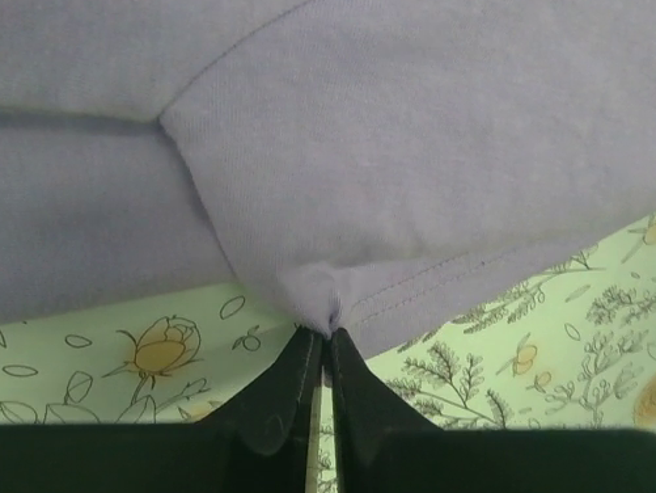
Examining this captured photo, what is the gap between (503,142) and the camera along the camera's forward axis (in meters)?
0.139

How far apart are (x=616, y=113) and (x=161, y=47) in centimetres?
12.4

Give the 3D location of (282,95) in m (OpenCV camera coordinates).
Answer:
(-0.010, -0.032, 0.111)

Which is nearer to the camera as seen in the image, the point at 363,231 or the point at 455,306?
the point at 363,231

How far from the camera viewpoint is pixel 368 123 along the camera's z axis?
0.398ft

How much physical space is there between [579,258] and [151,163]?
0.147 metres

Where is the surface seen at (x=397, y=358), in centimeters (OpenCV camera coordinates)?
(2.3, 3.8, 17.1)

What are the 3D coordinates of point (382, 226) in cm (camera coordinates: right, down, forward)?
(1.4, -0.5, 13.3)

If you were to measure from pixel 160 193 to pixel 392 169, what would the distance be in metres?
0.056

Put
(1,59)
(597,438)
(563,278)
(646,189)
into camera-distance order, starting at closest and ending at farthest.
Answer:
(597,438) < (1,59) < (646,189) < (563,278)

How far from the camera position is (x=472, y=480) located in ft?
0.100

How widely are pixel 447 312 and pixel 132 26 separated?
11.9cm

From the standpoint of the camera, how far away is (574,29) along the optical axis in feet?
0.431

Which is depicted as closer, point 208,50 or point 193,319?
point 208,50

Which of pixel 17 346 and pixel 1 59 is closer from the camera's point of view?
pixel 1 59

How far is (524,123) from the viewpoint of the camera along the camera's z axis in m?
0.139

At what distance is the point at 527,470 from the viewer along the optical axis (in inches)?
1.22

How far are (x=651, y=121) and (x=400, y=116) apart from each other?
0.274 feet

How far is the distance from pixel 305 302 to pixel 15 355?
0.074m

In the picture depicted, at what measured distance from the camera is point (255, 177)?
0.381ft

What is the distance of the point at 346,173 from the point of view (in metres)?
0.123

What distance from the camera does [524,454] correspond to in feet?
0.104

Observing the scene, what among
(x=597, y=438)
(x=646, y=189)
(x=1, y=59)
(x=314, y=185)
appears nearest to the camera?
(x=597, y=438)
